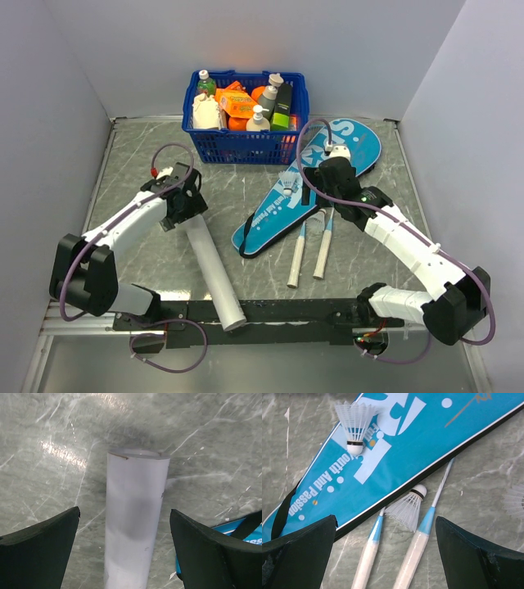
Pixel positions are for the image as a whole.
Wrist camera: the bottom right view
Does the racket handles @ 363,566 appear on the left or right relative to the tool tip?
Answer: Left
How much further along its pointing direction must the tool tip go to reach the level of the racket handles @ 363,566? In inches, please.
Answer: 0.9 inches
